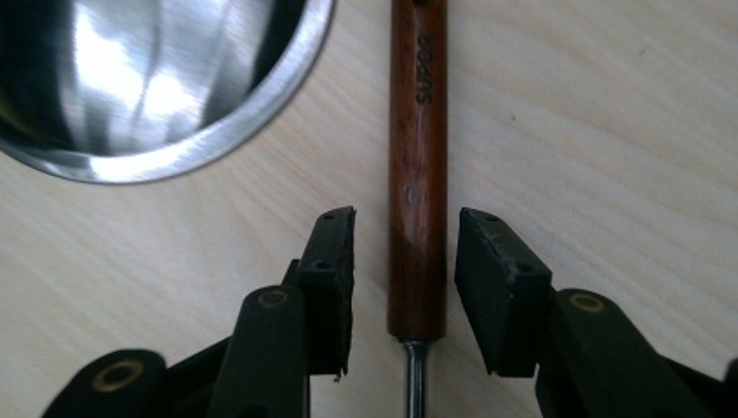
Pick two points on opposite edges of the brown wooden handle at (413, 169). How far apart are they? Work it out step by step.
Real size ≈ 1.4 cm
Opposite edges: (389, 169), (445, 169)
Apparent size = 445 - 389 = 56 px
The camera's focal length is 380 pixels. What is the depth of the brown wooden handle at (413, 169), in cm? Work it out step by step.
Distance from the camera = focal length * real size / apparent size = 380 * 1.4 / 56 = 9.5 cm
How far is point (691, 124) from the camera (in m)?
0.127
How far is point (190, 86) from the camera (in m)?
0.130
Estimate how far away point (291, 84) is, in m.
0.130
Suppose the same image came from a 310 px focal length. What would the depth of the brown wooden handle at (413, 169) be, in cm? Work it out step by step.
Distance from the camera = focal length * real size / apparent size = 310 * 1.4 / 56 = 7.8 cm
